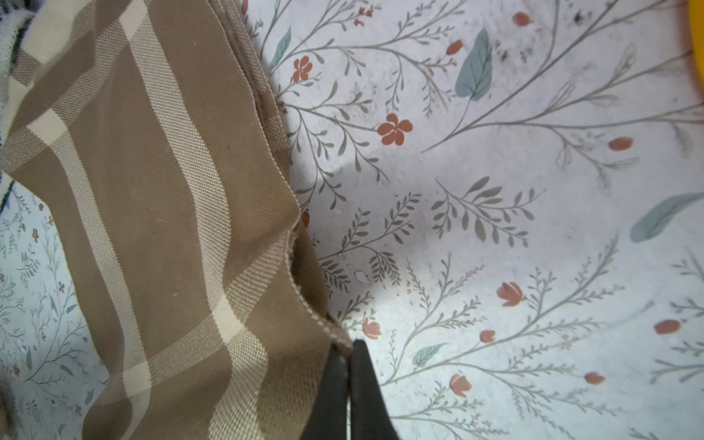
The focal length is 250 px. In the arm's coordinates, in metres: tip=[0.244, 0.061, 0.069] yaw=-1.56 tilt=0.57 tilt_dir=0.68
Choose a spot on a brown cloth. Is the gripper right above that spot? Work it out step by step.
Brown cloth: at (145, 142)
Where the gripper would land: (387, 300)
Error right in the image ≈ -0.202 m
Error up in the image ≈ 0.104 m
Image right, in the arm's axes = (cos(yaw), sin(yaw)) = (cos(-1.56), sin(-1.56)) = (0.011, -1.000)
Image up, in the arm's axes = (-sin(yaw), cos(yaw)) = (1.000, 0.011)
Move = error right × image right + error up × image up = -0.202 × (0.011, -1.000) + 0.104 × (1.000, 0.011) = (0.102, 0.203) m
New position = tip + move = (0.244, 0.061) + (0.102, 0.203) = (0.346, 0.264) m
Distance to move = √(0.102² + 0.203²) = 0.227 m
Lined up (within 0.02 m)? 0.227 ≥ 0.02, so no
